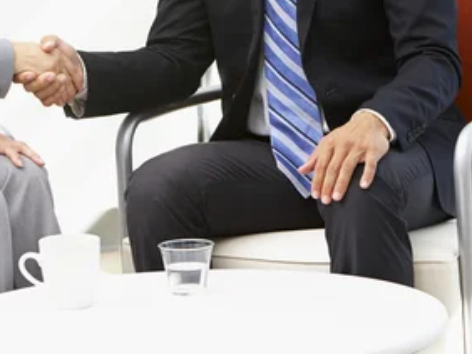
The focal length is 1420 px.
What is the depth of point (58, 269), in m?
2.115
